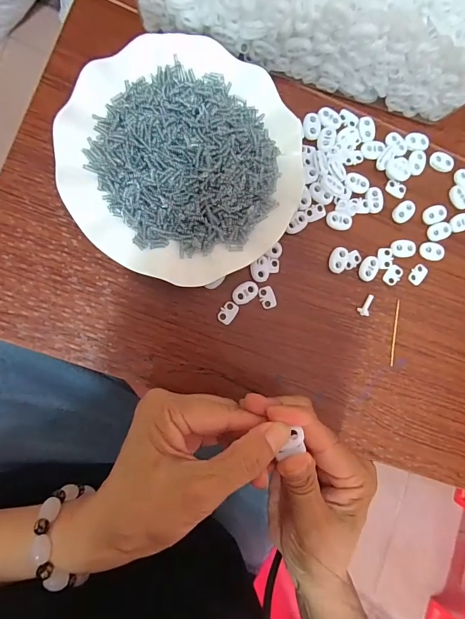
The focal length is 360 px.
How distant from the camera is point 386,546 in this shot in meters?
0.846

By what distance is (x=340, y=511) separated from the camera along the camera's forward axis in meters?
0.227

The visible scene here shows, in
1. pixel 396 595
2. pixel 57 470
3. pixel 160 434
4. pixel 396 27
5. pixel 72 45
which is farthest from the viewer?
pixel 396 595

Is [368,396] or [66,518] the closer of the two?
[66,518]

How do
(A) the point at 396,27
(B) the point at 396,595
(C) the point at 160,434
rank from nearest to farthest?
(C) the point at 160,434, (A) the point at 396,27, (B) the point at 396,595

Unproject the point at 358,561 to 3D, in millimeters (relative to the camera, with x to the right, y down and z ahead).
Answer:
(286, 572, 824)

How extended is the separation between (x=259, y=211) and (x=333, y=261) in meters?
0.079

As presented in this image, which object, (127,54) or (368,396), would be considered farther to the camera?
(368,396)

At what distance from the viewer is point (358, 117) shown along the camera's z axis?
32.4 cm

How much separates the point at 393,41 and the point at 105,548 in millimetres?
370

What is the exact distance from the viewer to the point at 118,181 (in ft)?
0.904

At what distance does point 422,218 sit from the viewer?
1.081 ft

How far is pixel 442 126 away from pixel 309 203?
0.498 ft

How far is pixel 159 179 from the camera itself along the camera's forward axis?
0.915ft

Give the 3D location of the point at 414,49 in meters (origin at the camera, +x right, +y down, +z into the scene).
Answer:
(0.130, -0.186, 0.260)

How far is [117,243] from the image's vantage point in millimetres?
276

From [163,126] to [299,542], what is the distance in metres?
0.299

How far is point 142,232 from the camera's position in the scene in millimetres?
280

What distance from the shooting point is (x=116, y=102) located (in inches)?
11.01

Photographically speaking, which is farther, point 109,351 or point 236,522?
point 236,522

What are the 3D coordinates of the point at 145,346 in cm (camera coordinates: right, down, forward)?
(-7.0, 3.0, 29.5)

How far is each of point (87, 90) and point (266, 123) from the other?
0.459ft

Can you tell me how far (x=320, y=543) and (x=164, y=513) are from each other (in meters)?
0.099
